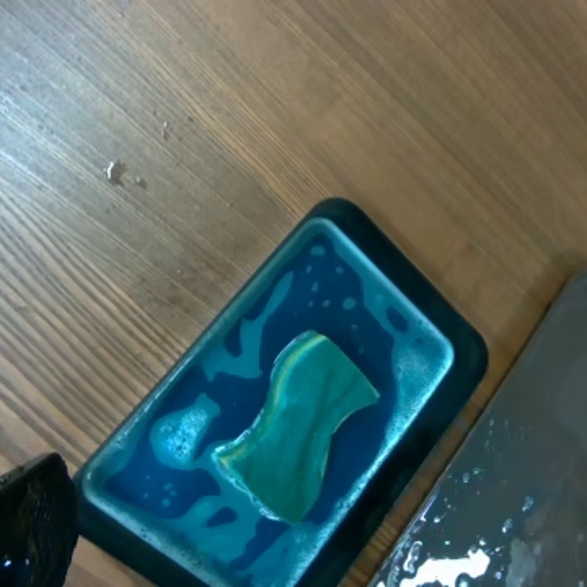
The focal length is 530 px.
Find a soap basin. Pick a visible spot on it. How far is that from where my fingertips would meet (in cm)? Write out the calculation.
Where the fingertips would meet: at (333, 482), depth: about 9.5 cm
Soap basin: at (168, 514), depth: about 35.5 cm
Ahead = object depth - fingertip depth = 35.5 - 9.5 = 26.0 cm
Right of the fingertips: about -11.4 cm
Down from the fingertips: about 11.4 cm
Straight-line distance = sqrt(ahead^2 + right^2 + down^2) = sqrt(26.0^2 + (-11.4)^2 + 11.4^2) = 30.6 cm
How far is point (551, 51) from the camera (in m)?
0.506
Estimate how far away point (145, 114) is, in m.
0.365
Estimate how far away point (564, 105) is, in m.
0.510
